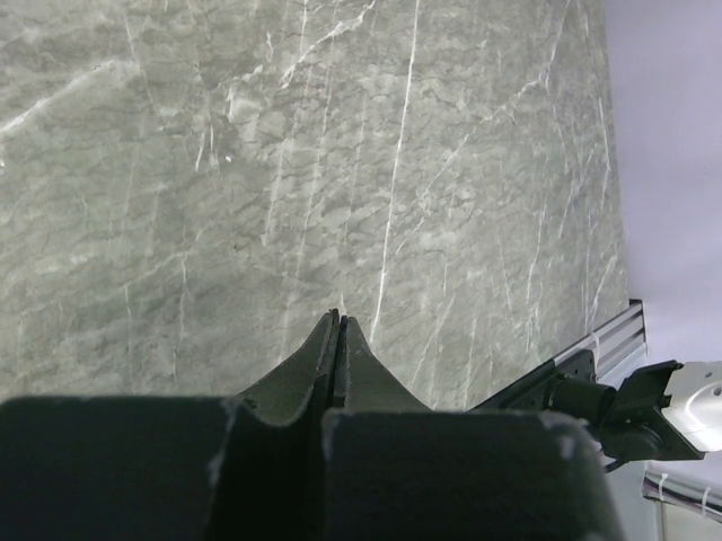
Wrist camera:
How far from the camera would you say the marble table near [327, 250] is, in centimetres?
32.8 centimetres

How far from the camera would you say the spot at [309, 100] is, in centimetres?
31.7 centimetres

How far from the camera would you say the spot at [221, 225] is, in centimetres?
27.9 centimetres

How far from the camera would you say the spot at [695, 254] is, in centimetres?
61.9 centimetres

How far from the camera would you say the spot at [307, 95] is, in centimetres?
31.7 centimetres

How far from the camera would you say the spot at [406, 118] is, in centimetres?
37.7 centimetres

